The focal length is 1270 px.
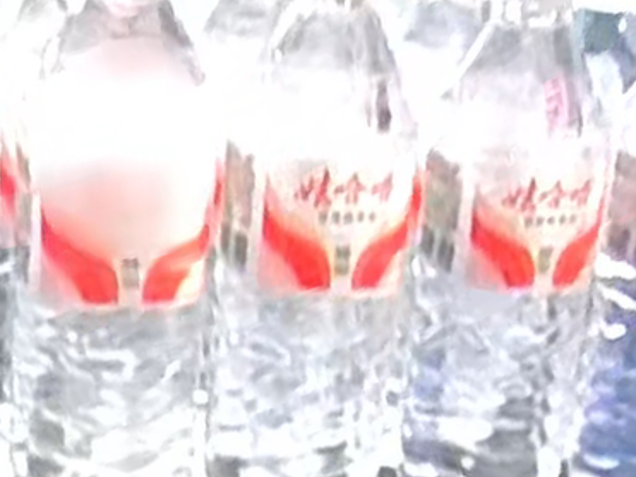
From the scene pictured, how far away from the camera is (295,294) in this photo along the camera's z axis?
432 millimetres

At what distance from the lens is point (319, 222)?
423mm

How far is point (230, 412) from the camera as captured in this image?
44.4 centimetres

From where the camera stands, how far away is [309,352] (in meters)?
0.444

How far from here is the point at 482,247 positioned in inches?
17.91

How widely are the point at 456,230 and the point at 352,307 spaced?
0.051m

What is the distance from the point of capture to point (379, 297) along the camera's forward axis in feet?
1.469

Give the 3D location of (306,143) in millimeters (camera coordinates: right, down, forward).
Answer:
(-4, -31, 418)

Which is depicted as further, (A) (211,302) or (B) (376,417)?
(B) (376,417)

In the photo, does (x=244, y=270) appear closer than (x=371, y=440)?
Yes

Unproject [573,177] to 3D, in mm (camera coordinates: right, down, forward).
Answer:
(91, -22, 455)

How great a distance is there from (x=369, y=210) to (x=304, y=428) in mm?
86

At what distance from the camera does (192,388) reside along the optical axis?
1.456ft

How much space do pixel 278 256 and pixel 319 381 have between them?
0.174ft

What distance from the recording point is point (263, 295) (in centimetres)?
43.4

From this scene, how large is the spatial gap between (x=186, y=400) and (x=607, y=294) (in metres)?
0.183

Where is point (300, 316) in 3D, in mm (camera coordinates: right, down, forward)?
(-6, 27, 437)

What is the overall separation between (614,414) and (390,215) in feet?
0.533

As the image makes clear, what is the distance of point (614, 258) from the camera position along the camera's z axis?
0.507m

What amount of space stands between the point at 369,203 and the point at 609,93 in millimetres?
139
